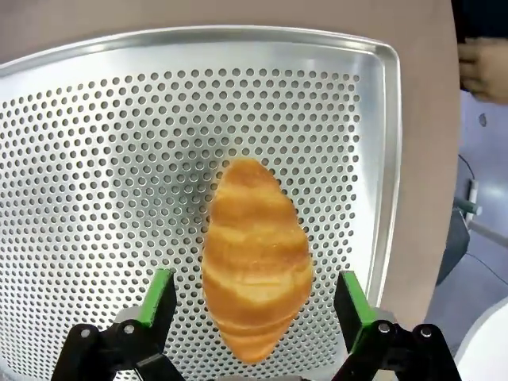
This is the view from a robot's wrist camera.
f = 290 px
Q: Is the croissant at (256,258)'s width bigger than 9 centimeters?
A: nope
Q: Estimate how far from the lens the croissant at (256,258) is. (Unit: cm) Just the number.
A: 14.6
